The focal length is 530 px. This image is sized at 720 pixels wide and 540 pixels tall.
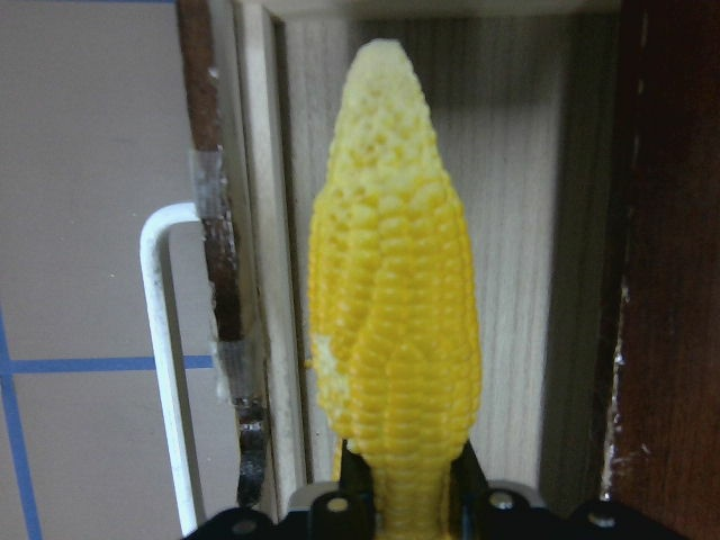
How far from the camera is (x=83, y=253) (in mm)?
358

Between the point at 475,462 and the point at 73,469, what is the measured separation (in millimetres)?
394

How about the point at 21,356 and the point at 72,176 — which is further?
the point at 21,356

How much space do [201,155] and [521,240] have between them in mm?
155

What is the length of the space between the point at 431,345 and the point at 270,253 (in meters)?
0.106

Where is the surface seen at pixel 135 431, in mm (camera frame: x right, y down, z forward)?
(-180, 125, 404)

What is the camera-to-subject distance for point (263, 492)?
0.214m

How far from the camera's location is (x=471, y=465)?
0.424 feet

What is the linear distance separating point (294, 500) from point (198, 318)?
287mm

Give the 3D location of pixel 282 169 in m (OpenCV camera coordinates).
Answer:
(-0.037, -0.043, 0.225)

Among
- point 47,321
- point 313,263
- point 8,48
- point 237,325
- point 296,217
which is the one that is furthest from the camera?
point 47,321

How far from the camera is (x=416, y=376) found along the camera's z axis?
120 mm

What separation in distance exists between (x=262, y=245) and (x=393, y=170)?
0.339 feet

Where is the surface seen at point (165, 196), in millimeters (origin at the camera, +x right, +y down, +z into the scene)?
(-136, -49, 353)

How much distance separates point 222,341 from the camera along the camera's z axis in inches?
7.17

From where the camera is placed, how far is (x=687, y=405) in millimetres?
175

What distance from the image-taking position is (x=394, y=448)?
125mm

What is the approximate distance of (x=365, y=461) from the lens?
13.0 centimetres

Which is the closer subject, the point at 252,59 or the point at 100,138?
the point at 252,59

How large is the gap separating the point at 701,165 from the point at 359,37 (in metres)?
0.141

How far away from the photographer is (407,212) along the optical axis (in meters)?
0.115

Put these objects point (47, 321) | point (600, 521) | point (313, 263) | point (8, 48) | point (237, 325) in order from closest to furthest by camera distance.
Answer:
1. point (600, 521)
2. point (313, 263)
3. point (237, 325)
4. point (8, 48)
5. point (47, 321)

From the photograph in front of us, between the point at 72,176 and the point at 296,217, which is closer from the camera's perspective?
the point at 296,217
